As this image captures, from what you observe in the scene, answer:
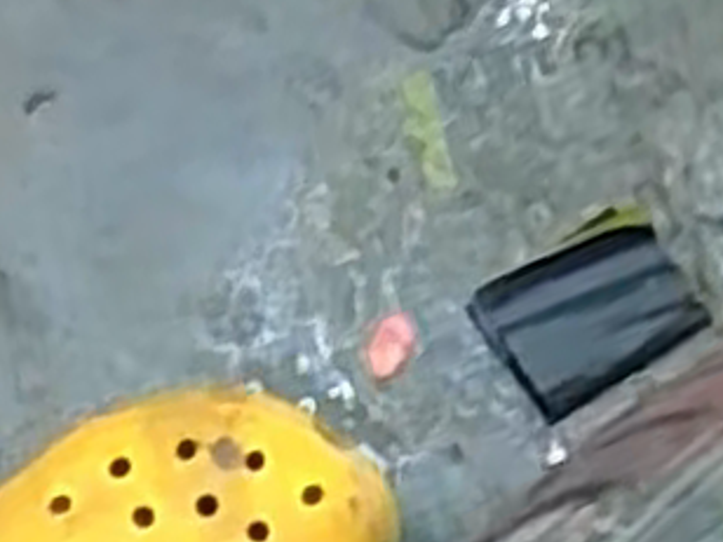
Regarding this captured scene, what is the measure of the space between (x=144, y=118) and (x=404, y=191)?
103 mm

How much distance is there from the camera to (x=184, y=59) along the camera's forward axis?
0.66m

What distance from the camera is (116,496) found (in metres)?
0.58

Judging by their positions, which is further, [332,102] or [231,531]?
[332,102]

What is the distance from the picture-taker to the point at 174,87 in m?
0.66

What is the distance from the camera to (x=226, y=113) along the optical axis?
660 mm

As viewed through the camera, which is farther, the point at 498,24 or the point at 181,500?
the point at 498,24

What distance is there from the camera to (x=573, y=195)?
2.178ft

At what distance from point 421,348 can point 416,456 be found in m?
0.04

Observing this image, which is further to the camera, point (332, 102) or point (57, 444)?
point (332, 102)

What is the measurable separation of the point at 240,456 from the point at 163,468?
2.7cm

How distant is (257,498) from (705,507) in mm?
208

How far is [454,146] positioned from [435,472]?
0.12 metres

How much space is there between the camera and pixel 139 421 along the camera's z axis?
60.0 centimetres

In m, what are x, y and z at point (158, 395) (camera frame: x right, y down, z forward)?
(-0.072, 0.044, 0.617)

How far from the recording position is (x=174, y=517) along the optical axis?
1.901 ft

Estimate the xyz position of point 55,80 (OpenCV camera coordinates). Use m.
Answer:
(-0.117, -0.073, 0.660)

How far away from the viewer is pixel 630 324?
0.65 meters

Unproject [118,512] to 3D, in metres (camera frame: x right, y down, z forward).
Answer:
(-0.081, 0.081, 0.580)

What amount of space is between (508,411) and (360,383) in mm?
55

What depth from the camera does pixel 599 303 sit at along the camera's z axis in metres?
0.65
